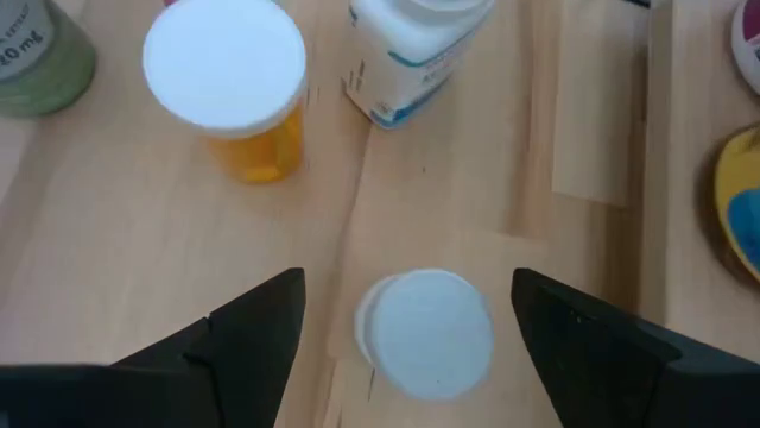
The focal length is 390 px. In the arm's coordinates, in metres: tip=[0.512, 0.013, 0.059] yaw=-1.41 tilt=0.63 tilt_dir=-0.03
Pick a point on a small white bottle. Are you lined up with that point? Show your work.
Small white bottle: pixel (429, 331)
Going straight down, the gripper lands at: (414, 281)
Gap right in the image ≈ 0.002 m
Gap up in the image ≈ -0.013 m
Image right, in the arm's axes = (cos(yaw), sin(yaw)) = (cos(-1.41), sin(-1.41)) = (0.160, -0.987)
Image up, in the arm's axes = (-sin(yaw), cos(yaw)) = (0.987, 0.160)
Move = gap right × image right + gap up × image up = 0.002 × (0.160, -0.987) + (-0.013) × (0.987, 0.160) = (-0.013, -0.004) m
Target = tip + move = (0.512, 0.013) + (-0.013, -0.004) = (0.499, 0.009) m
Length of the move = √((-0.013)² + (-0.004)²) = 0.014 m
Lined up (within 0.02 m)? 0.014 < 0.02, so yes
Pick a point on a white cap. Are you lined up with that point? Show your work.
White cap: pixel (238, 88)
Going straight down, the gripper lands at: (414, 281)
Gap right in the image ≈ -0.051 m
Gap up in the image ≈ 0.052 m
Image right, in the arm's axes = (cos(yaw), sin(yaw)) = (cos(-1.41), sin(-1.41)) = (0.160, -0.987)
Image up, in the arm's axes = (-sin(yaw), cos(yaw)) = (0.987, 0.160)
Move = gap right × image right + gap up × image up = -0.051 × (0.160, -0.987) + 0.052 × (0.987, 0.160) = (0.043, 0.059) m
Target = tip + move = (0.512, 0.013) + (0.043, 0.059) = (0.555, 0.072) m
Length of the move = √(0.043² + 0.059²) = 0.073 m
Lined up (within 0.02 m)? 0.073 ≥ 0.02, so no
